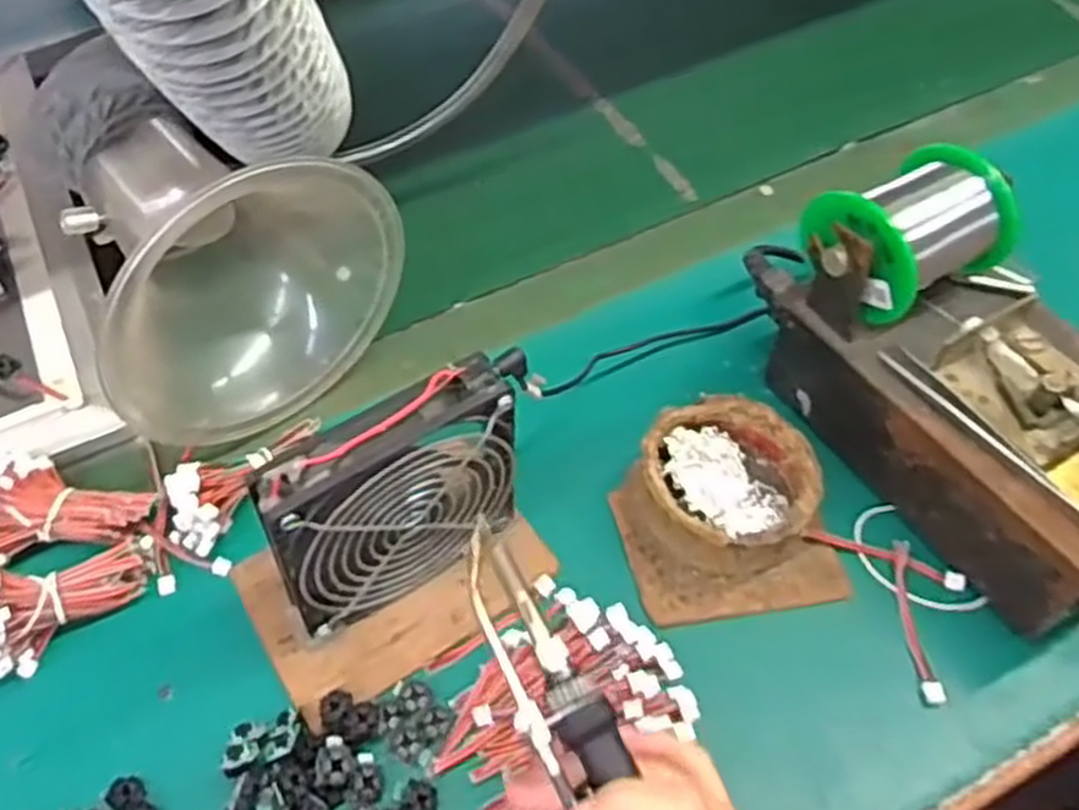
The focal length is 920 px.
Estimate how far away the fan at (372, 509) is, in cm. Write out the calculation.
Endpoints: (253, 502), (525, 358)
True span ≈ 14.3 cm
Apparent span = √((525 − 253)² + (502 − 358)²) = 308 px
Depth = focal length × true span / apparent span = 920 × 14.3 / 308 = 42.7 cm
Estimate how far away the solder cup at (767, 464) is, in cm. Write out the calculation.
Endpoints: (640, 473), (823, 474)
True span ≈ 9.3 cm
Apparent span = √((823 − 640)² + (474 − 473)²) = 183 px
Depth = focal length × true span / apparent span = 920 × 9.3 / 183 = 46.8 cm
